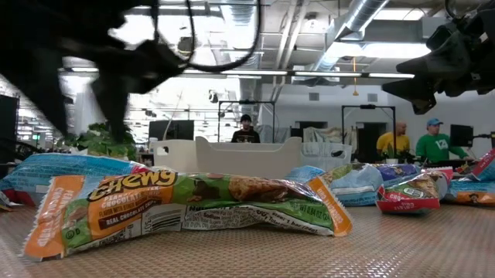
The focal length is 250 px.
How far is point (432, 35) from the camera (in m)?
0.405
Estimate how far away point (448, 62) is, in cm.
34.2
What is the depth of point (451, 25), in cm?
37.5
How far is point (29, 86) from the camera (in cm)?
15.0
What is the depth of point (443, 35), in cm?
38.8
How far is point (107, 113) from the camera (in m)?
0.195
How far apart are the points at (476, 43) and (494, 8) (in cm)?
12.1
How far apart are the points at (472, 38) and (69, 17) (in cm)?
48.8
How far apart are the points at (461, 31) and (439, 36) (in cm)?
3.0
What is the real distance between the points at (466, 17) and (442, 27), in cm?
3.0
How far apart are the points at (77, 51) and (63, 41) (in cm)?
2.1
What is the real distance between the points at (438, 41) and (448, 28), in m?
0.027
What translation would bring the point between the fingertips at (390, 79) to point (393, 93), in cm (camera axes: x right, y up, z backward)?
1.8, -1.7, -2.2
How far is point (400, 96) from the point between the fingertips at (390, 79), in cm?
4.3
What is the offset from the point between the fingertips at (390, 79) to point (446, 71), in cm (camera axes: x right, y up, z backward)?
4.5, -0.2, 5.2
